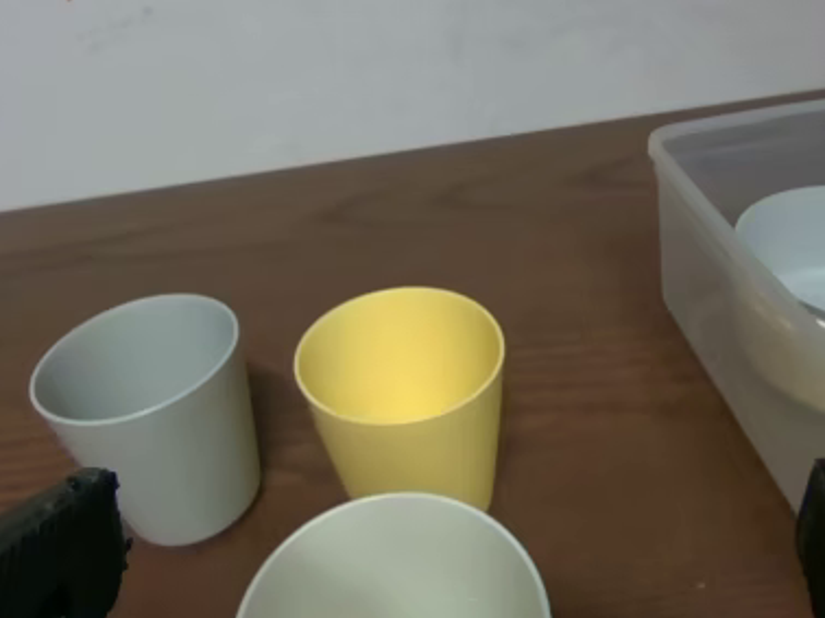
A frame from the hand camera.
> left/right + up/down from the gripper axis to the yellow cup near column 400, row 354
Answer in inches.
0.7 to the left, 3.9 down
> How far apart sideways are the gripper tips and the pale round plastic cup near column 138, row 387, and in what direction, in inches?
5.2 to the left
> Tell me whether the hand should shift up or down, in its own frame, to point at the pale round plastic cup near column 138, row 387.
down
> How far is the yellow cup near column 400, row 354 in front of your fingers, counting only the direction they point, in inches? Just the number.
7.0
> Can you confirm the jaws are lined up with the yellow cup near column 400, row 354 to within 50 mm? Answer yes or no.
No
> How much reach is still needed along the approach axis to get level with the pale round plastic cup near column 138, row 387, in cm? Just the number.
17.8
